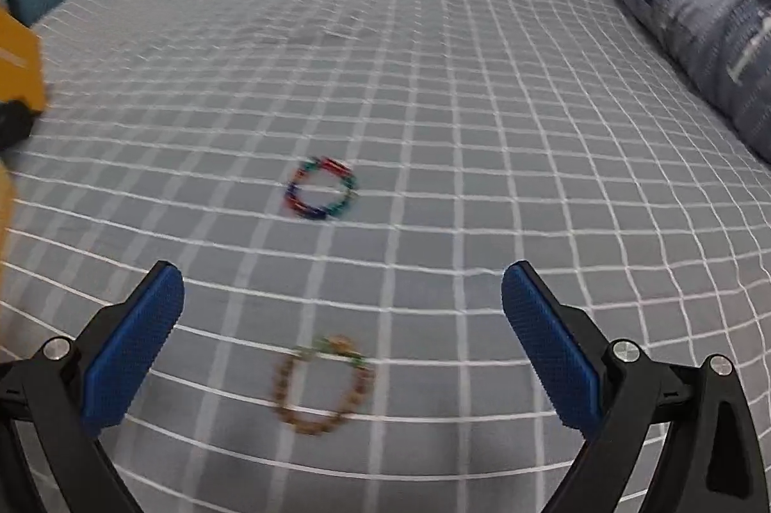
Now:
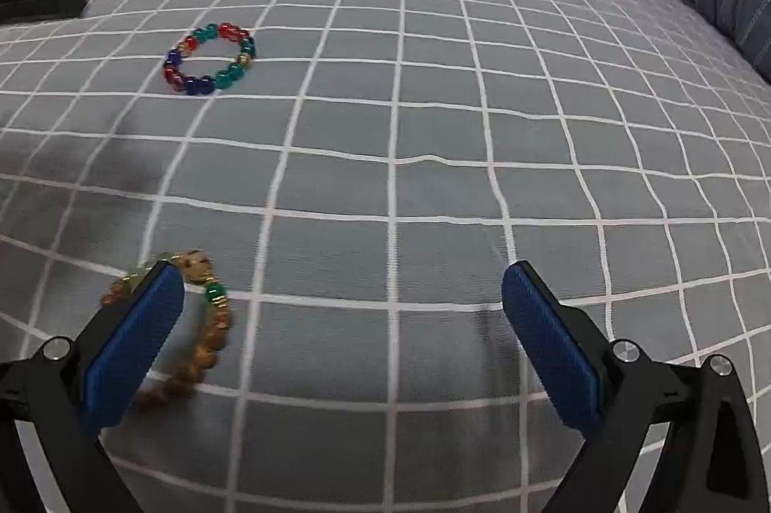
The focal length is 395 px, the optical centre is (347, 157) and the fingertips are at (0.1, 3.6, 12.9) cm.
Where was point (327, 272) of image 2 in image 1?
[425, 346]
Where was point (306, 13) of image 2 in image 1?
[385, 147]
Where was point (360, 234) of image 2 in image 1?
[444, 322]
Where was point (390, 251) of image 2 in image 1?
[463, 333]
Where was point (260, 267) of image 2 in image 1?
[382, 343]
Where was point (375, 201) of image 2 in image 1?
[451, 301]
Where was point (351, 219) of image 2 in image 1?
[437, 313]
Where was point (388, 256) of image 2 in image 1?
[461, 335]
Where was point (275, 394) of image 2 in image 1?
[399, 417]
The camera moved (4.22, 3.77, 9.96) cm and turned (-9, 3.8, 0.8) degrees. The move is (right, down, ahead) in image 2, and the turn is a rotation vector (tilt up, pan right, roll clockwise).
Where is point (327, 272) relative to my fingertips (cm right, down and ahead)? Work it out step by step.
Match in image 1: (425, 346)
Lens distortion: too large to triangulate
Depth by eye ≈ 14.4 cm
Right of the camera = (x − centre x) × depth ÷ focal length = (327 − 347) × 14.4 ÷ 395 = -0.7 cm
Down from the camera = (y − centre y) × depth ÷ focal length = (272 − 157) × 14.4 ÷ 395 = 4.2 cm
From the fingertips = (right, down, depth) − fingertips = (-0.7, 4.2, 14.4) − (0.1, 3.6, 12.9) = (-0.8, 0.6, 1.5) cm
Would closing now pinch that exact spot? maybe
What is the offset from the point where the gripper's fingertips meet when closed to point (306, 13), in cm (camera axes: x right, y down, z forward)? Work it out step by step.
Match in image 1: (385, 147)
Lens distortion: too large to triangulate
Depth by eye ≈ 27.7 cm
Right of the camera ≈ -3.1 cm
Down from the camera ≈ -10.7 cm
From the fingertips = (right, down, depth) − fingertips = (-3.1, -10.7, 27.7) − (0.1, 3.6, 12.9) = (-3.2, -14.3, 14.8) cm
Would closing now pinch that exact spot? no
